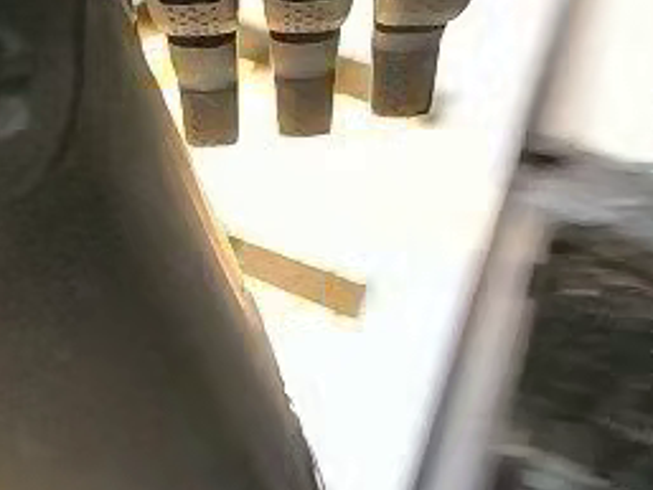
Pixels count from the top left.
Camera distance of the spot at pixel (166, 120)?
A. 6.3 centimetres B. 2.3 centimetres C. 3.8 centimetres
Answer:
A. 6.3 centimetres
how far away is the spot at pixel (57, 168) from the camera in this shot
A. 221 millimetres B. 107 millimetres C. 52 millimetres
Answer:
C. 52 millimetres
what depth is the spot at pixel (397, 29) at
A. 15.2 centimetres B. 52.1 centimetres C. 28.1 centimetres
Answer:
A. 15.2 centimetres
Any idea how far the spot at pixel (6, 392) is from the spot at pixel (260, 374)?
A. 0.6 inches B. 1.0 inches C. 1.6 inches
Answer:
B. 1.0 inches
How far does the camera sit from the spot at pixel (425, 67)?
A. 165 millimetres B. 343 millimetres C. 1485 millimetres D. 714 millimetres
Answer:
A. 165 millimetres
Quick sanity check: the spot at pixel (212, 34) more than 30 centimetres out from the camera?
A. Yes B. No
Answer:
B. No
